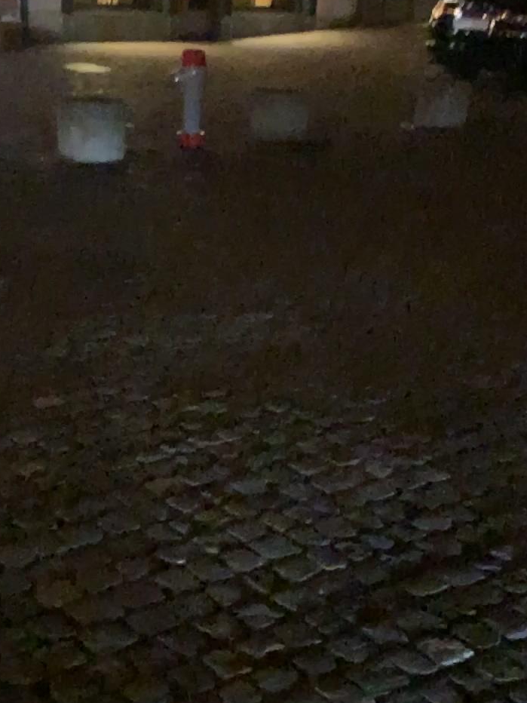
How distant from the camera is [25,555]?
2.71 meters

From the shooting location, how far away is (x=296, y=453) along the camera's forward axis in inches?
131

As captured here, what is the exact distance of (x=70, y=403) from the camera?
360 cm

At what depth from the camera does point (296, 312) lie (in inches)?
180

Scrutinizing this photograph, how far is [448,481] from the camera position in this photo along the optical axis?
3.19 metres

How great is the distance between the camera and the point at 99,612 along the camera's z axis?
251 cm

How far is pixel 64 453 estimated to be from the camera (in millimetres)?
3245

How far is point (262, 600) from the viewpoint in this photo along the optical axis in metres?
2.59

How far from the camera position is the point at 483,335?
440 cm
